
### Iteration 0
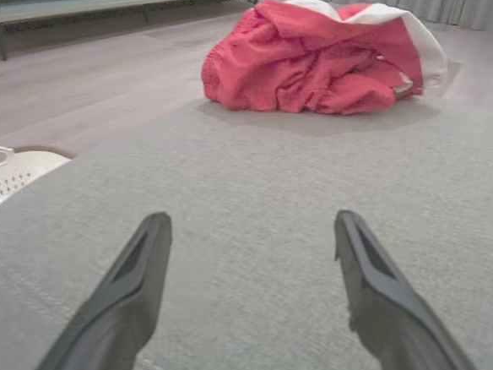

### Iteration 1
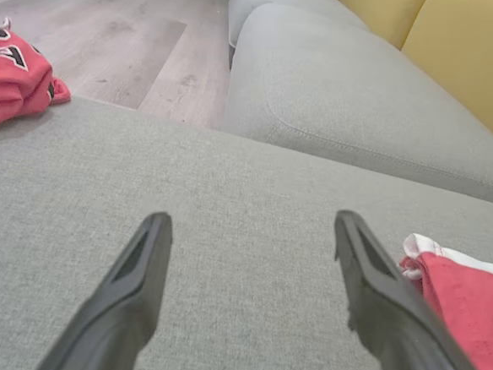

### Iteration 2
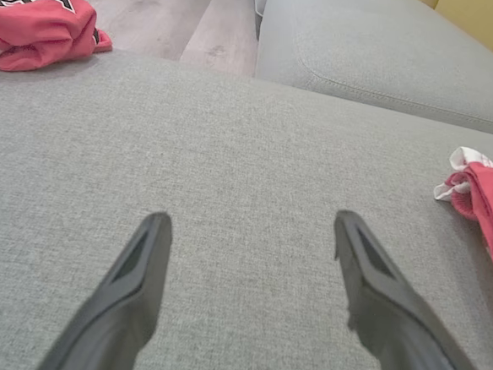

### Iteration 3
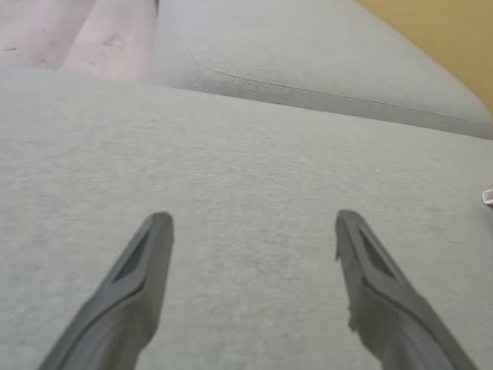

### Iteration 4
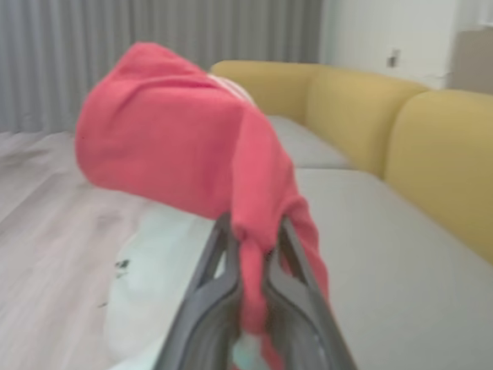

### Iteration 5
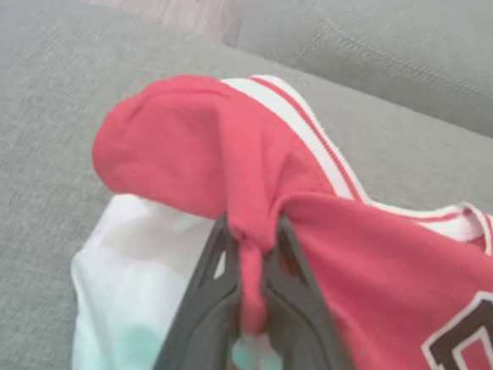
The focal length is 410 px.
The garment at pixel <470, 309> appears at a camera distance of 111 millimetres.
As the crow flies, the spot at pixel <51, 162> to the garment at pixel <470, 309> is 157 millimetres.
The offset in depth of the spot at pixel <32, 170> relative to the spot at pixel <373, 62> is -268 millimetres.
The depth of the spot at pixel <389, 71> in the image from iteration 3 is 664 millimetres.
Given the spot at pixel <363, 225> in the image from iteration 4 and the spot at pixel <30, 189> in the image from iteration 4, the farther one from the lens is the spot at pixel <30, 189> in the image from iteration 4.
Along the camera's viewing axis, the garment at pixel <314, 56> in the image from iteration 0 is 400 millimetres out.
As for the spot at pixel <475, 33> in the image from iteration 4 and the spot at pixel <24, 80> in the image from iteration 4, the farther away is the spot at pixel <24, 80> in the image from iteration 4.
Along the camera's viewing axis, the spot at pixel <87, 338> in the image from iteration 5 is 119 millimetres out.
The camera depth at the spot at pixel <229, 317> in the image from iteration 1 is 236 millimetres.
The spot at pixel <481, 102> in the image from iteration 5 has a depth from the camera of 451 millimetres.
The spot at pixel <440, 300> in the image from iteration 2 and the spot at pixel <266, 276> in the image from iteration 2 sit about 99 millimetres from each other.
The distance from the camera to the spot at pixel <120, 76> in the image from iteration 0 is 1585 millimetres.
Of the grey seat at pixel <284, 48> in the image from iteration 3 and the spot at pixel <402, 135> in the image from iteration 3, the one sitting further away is the grey seat at pixel <284, 48> in the image from iteration 3.
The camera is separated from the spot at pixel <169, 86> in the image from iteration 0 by 1530 millimetres.
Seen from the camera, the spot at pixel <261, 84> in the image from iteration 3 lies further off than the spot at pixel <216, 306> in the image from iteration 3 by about 383 millimetres.
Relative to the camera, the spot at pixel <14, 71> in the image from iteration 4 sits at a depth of 3382 millimetres.
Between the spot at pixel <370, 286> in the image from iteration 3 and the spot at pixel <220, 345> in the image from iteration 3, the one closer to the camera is the spot at pixel <370, 286> in the image from iteration 3.
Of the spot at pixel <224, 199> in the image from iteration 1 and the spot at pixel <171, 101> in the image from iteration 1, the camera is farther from the spot at pixel <171, 101> in the image from iteration 1.
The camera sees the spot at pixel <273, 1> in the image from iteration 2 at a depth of 1276 millimetres.
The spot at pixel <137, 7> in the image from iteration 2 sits 1815 millimetres from the camera.
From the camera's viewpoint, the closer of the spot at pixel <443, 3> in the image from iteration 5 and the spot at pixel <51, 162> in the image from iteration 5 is the spot at pixel <51, 162> in the image from iteration 5.
